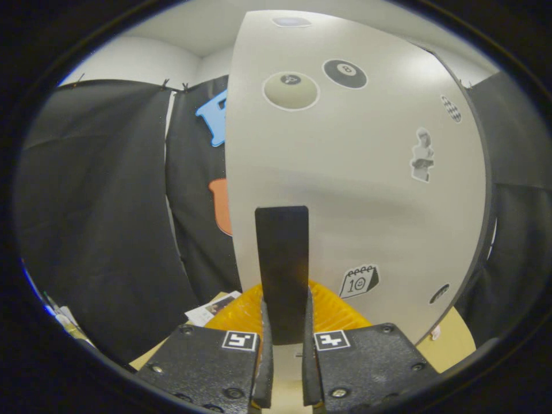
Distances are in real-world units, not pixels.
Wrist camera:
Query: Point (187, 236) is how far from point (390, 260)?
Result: 1039 millimetres.
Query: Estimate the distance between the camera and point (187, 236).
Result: 975 millimetres.
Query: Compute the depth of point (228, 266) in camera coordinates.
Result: 912 millimetres.
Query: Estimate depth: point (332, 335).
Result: 64 millimetres.
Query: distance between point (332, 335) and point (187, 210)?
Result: 1026 millimetres.
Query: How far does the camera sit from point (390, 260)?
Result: 161 millimetres.
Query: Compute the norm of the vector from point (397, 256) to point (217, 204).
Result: 852 millimetres.
